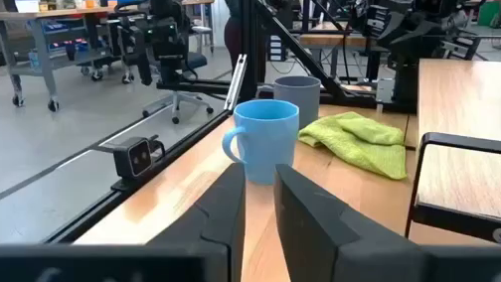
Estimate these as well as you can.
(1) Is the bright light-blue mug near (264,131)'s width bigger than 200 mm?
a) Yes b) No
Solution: b) No
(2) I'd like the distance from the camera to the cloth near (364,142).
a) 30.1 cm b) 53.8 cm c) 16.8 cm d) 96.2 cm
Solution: b) 53.8 cm
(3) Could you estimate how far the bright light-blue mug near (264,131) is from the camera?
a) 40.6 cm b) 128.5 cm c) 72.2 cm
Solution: a) 40.6 cm
